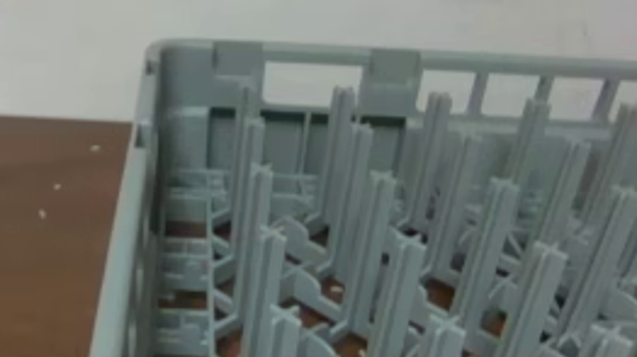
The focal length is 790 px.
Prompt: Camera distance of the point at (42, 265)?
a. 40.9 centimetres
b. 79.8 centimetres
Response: a. 40.9 centimetres

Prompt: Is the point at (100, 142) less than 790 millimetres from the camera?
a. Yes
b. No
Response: a. Yes

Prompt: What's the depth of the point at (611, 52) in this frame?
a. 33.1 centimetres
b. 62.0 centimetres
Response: b. 62.0 centimetres

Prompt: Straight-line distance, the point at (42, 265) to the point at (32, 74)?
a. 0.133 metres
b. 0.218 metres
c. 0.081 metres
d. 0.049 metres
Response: b. 0.218 metres

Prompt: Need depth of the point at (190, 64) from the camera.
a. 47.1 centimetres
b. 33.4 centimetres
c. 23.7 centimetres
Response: a. 47.1 centimetres

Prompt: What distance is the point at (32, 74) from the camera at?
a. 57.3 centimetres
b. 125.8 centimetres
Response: a. 57.3 centimetres

